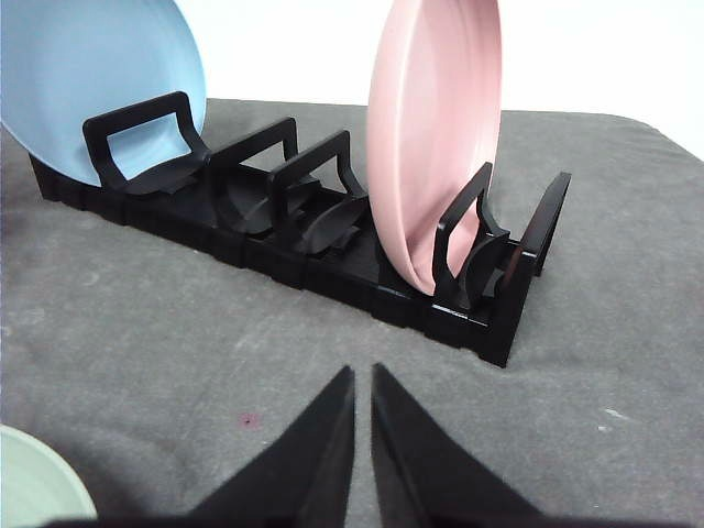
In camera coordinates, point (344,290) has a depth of 32.7 cm.
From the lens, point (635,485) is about 23.3 cm away.
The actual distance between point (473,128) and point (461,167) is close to 3.1 cm.
